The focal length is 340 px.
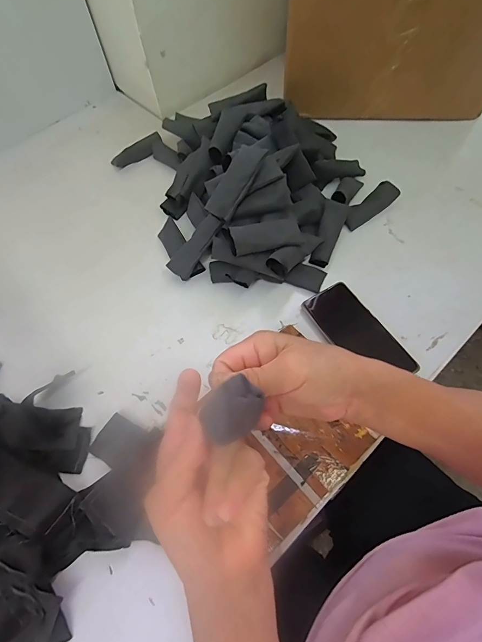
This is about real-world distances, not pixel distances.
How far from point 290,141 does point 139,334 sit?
1.194 ft

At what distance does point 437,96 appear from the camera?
669 millimetres

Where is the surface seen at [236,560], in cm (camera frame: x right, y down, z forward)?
(-0.3, 13.6, 19.0)

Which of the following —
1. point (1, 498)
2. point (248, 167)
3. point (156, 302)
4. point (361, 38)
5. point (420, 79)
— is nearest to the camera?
point (1, 498)

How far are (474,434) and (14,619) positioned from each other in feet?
1.484

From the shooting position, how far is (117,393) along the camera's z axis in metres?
0.453

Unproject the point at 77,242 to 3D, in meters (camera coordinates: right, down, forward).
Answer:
(-0.289, -0.138, 0.600)

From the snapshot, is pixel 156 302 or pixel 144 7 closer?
pixel 156 302

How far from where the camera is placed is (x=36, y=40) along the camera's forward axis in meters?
0.646

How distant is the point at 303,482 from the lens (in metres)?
0.382

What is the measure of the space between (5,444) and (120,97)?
758mm

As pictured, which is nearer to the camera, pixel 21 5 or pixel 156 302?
pixel 156 302

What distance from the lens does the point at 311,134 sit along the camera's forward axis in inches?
24.28

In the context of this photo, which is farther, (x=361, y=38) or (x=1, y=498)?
(x=361, y=38)

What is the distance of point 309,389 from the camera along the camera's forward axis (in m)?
0.225

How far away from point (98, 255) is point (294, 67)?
0.499 m

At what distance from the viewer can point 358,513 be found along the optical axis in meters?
0.547

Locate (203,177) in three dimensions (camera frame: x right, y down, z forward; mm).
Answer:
(-61, -232, 552)

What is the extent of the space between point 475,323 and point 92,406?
21.22 inches

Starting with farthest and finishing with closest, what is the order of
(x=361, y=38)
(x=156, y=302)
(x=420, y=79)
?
(x=420, y=79), (x=361, y=38), (x=156, y=302)

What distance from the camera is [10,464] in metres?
0.377

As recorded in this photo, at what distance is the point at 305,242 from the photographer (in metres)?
0.482

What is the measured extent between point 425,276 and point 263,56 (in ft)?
2.112
